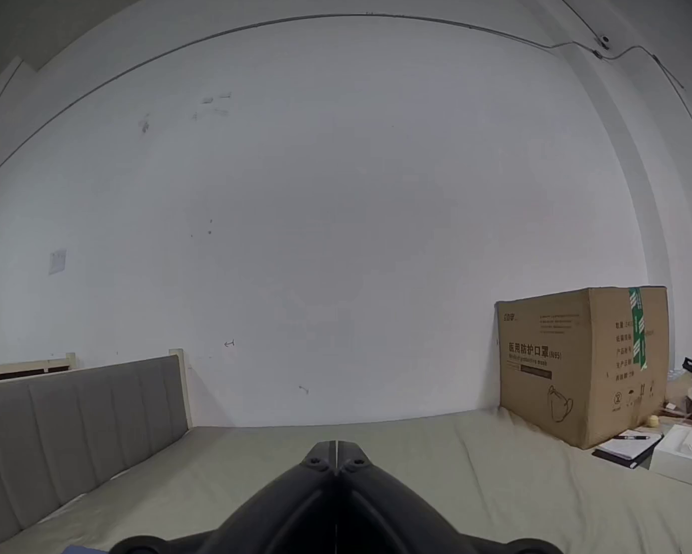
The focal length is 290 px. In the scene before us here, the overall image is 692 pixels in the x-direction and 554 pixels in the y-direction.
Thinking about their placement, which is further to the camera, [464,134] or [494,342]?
[464,134]

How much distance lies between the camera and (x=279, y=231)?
132.3cm

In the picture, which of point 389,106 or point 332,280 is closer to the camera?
point 332,280

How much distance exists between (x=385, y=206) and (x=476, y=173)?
55.8 cm

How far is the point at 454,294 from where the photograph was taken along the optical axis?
127.5 centimetres

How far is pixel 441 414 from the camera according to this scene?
118.0 centimetres

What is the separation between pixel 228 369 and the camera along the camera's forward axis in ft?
3.961

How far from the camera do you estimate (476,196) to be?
1365 millimetres

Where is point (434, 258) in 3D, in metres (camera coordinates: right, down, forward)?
(0.412, -0.095, 1.304)

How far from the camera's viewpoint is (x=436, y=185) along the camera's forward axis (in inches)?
53.99

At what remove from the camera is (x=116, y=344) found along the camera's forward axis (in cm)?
121.7

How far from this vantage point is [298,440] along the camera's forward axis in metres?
0.975

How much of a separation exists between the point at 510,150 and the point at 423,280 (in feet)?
3.277

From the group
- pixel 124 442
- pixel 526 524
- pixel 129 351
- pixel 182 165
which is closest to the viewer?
pixel 526 524

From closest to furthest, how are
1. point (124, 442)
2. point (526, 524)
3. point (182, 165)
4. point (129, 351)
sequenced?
point (526, 524), point (124, 442), point (129, 351), point (182, 165)

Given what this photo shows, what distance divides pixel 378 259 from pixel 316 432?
0.809 meters

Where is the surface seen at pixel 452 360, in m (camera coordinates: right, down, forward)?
(0.497, 0.372, 1.221)

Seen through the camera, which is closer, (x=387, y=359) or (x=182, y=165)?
(x=387, y=359)

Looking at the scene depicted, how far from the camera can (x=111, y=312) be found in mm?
1248

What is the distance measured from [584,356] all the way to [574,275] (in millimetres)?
908

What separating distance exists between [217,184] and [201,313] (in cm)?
67.4

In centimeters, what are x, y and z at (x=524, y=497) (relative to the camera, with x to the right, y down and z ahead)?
(42.4, 48.5, 43.2)

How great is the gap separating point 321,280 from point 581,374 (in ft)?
3.561
